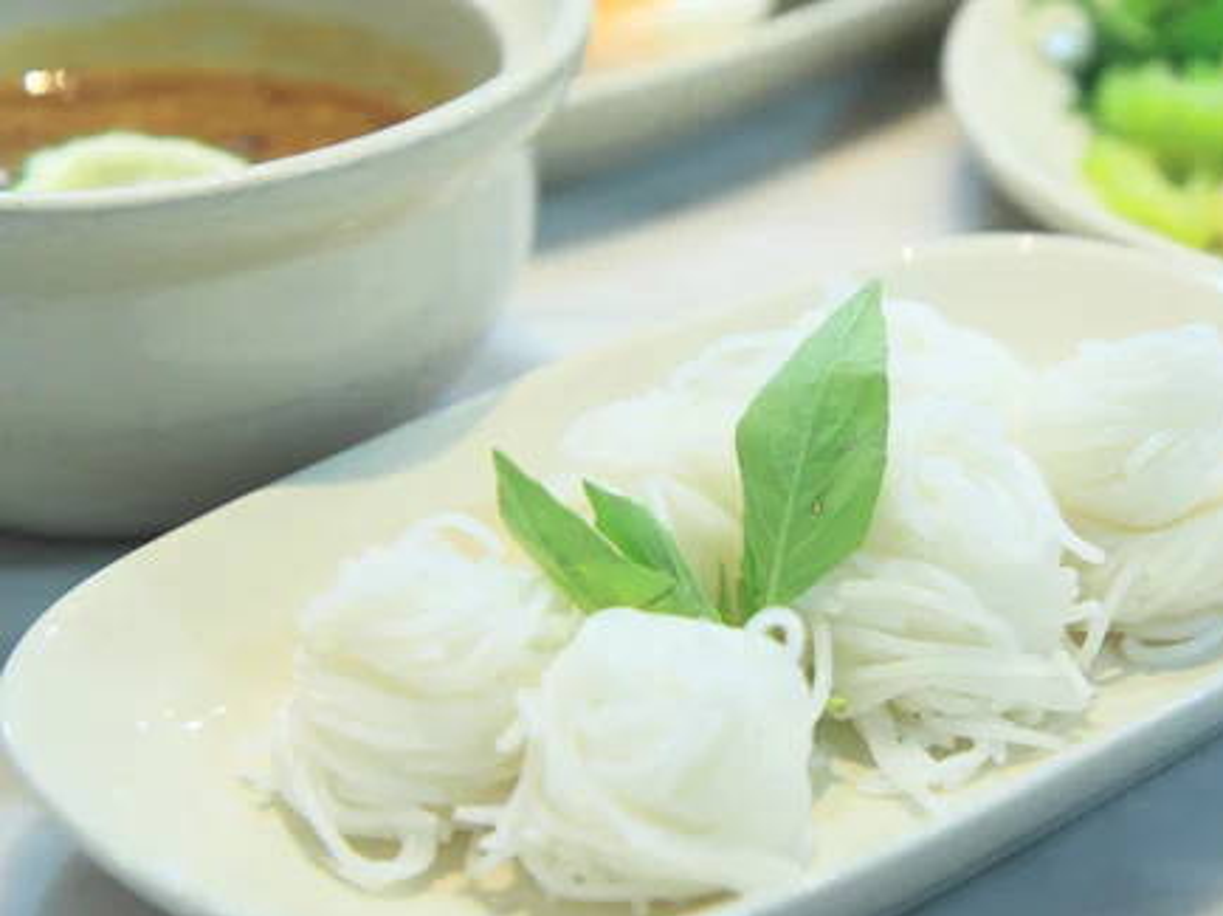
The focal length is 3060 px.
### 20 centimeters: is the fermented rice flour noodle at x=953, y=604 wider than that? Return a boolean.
false

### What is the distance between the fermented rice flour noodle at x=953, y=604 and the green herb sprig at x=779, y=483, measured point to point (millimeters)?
33 millimeters or so.

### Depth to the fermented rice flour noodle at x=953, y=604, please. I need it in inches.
It's about 18.8 inches away.

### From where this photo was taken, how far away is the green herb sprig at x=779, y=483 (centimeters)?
About 47.4 centimeters from the camera.

